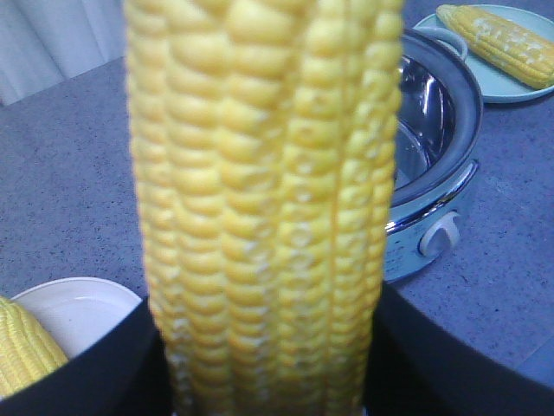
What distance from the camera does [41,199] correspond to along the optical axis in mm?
484

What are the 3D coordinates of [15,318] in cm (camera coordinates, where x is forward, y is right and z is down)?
(34.6, -20.2, 10.4)

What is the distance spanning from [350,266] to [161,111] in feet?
0.141

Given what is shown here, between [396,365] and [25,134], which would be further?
[25,134]

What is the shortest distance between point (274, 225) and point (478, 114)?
0.964 feet

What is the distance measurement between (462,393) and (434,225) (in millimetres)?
251

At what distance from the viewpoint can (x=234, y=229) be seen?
0.244 ft

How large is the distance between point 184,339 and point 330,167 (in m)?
0.043

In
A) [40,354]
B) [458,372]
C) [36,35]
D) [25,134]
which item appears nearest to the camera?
[458,372]

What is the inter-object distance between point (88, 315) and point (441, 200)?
0.314m

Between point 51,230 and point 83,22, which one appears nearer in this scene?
point 51,230

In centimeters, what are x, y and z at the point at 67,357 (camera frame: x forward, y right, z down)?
(34.3, -15.9, 13.4)

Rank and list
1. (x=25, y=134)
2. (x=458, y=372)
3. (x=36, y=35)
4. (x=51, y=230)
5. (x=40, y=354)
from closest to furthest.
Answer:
(x=458, y=372) < (x=40, y=354) < (x=51, y=230) < (x=25, y=134) < (x=36, y=35)

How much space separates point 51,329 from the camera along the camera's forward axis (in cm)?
38.4

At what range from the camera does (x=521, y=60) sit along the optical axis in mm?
494

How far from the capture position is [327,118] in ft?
0.224

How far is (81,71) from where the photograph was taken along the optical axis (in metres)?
0.643

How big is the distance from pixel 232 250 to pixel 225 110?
0.024m

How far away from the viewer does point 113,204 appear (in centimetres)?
46.8

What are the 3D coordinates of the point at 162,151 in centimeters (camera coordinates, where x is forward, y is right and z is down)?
(7.3, -1.8, -0.6)

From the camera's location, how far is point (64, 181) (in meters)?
0.497

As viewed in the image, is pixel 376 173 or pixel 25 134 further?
pixel 25 134

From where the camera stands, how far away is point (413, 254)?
31.3cm
